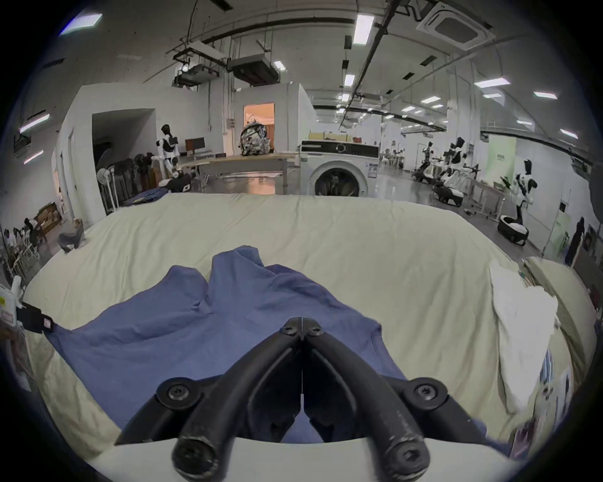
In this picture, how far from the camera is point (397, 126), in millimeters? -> 5421mm
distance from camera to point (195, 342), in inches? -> 8.1in
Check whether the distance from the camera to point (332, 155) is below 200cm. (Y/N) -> Y
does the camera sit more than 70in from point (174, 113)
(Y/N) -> Y
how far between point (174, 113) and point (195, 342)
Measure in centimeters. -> 616.6cm
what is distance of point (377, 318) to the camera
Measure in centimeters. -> 25.3cm
